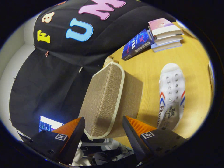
> The spot at pixel (58, 108) vs the lit screen at (49, 123), which is nearer the lens?
the lit screen at (49, 123)
> The spot at pixel (42, 83) vs the wooden table at (151, 63), which is nearer the lens?
the wooden table at (151, 63)
> The blue book at (137, 44) vs the storage box at (104, 100), which is nearer the lens?
the storage box
> The spot at pixel (85, 48) vs the spot at pixel (110, 121), which is nearer the lens?
the spot at pixel (110, 121)
> The spot at pixel (121, 56) vs the spot at pixel (76, 54), which is nearer the lens?
the spot at pixel (121, 56)
